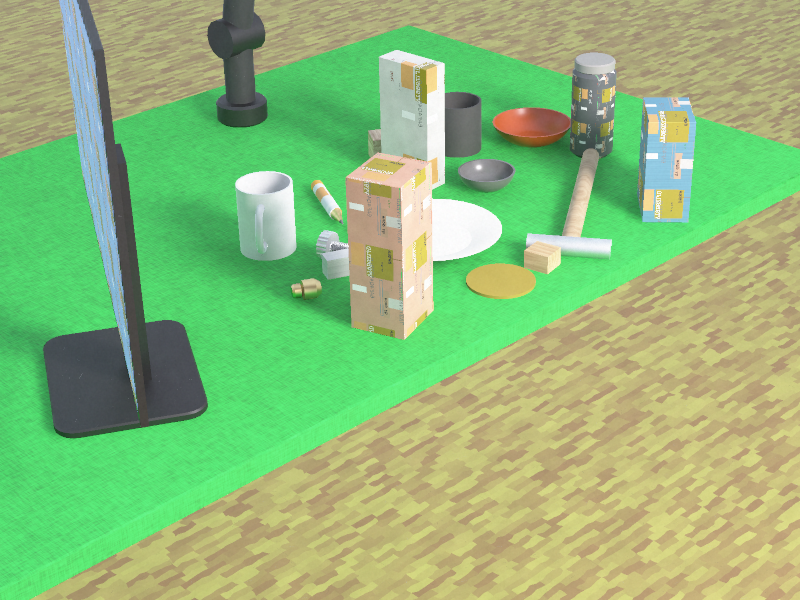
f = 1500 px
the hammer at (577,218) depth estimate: 6.7 feet.
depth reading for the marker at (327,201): 6.9 feet.
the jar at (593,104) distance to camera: 7.3 feet.
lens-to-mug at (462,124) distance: 7.4 feet.
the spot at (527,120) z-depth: 7.8 feet.
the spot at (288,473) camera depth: 10.3 feet.
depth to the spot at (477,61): 8.7 feet.
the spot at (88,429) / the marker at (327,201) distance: 2.0 feet.
